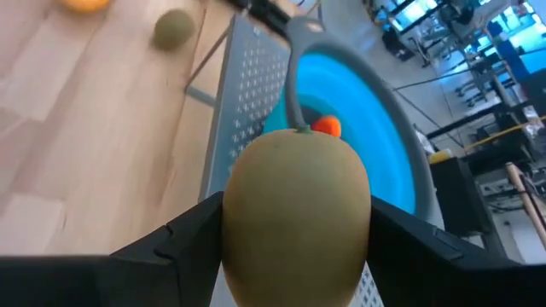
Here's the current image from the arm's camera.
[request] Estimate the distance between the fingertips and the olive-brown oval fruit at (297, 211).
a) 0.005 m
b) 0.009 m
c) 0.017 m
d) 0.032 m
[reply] d
